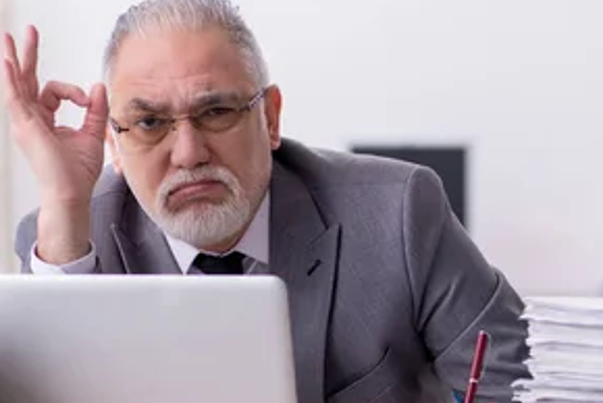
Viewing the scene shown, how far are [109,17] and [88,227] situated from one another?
12.5ft

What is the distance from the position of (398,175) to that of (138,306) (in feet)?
2.98

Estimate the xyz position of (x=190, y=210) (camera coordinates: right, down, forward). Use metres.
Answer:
(-0.15, 0.01, 2.47)

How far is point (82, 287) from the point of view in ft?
5.85

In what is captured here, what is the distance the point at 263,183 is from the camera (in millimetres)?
2534

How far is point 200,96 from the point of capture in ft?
8.02

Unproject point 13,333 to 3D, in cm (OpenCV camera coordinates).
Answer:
(-28, 13, 182)

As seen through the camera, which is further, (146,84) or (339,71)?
(339,71)

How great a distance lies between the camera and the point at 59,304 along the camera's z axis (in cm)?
179

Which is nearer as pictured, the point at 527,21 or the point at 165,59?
the point at 165,59

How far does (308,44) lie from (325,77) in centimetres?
13

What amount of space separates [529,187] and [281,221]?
11.9ft

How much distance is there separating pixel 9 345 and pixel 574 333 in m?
0.56

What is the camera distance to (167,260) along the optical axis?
2565 millimetres

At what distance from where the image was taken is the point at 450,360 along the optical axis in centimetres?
256

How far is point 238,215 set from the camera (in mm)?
2486

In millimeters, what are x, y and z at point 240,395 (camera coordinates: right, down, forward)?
(-59, 188, 1769)

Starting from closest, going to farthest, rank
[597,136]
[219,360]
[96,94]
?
[219,360] < [96,94] < [597,136]

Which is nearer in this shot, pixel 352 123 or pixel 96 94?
pixel 96 94

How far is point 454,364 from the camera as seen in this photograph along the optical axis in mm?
2560

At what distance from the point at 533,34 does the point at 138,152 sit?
3807 mm

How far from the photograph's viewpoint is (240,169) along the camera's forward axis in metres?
2.48

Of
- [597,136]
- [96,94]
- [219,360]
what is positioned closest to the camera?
[219,360]
